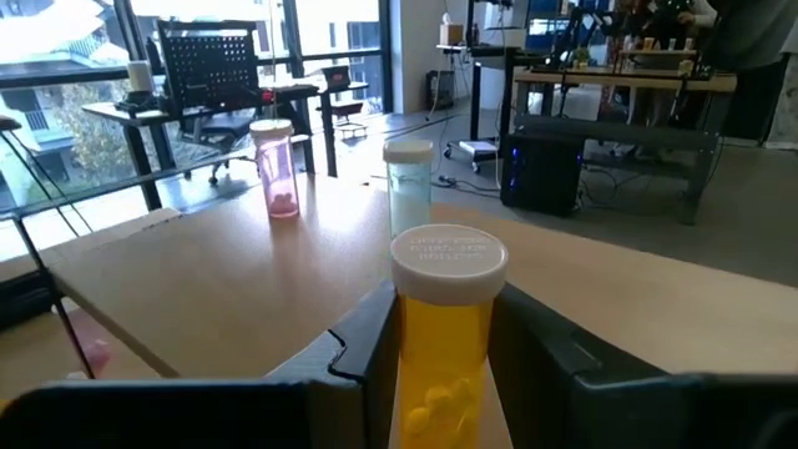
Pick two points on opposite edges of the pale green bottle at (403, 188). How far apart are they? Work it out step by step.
Physical size ≈ 2.2 cm
Opposite edges: (388, 188), (430, 188)
Size in the image = 430 - 388 = 42 px
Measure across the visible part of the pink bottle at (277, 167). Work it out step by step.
Physical size ≈ 2.4 cm
Opposite edges: (258, 169), (294, 167)
Size in the image = √((294 - 258)² + (169 - 167)²) = 36 px
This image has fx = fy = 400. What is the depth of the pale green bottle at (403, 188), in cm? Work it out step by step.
Depth = focal length × physical size / size in the image = 400 × 2.2 / 42 = 21.0 cm
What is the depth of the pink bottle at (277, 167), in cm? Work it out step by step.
Depth = focal length × physical size / size in the image = 400 × 2.4 / 36 = 26.7 cm
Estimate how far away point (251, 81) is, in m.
2.157
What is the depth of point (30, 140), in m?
2.740
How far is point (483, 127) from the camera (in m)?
4.093
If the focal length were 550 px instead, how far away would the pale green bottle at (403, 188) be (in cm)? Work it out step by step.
Depth = focal length × physical size / size in the image = 550 × 2.2 / 42 = 28.8 cm
